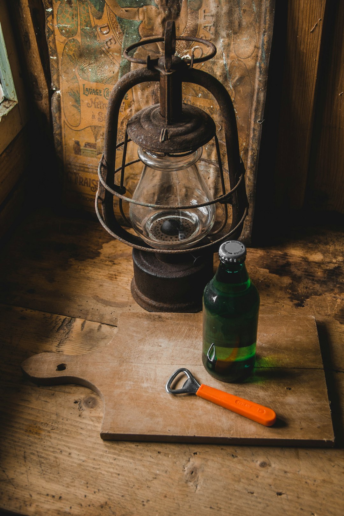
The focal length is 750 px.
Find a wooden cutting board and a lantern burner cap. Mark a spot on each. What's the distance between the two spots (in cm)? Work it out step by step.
Wooden cutting board: pixel (194, 416), depth: about 83.2 cm
Lantern burner cap: pixel (170, 132), depth: about 81.8 cm
Difference across the image: about 31.3 cm
Depth difference = 83.2 - 81.8 = 1.4 cm
Total distance = sqrt(difference across the image^2 + depth difference^2) = sqrt(31.3^2 + 1.4^2) = 31.3 cm
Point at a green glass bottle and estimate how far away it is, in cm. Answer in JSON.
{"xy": [230, 317], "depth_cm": 82.7}
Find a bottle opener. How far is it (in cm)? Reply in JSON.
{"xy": [223, 399], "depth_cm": 83.2}
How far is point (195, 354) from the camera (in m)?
0.895
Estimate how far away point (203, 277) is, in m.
0.959
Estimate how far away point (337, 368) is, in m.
0.901
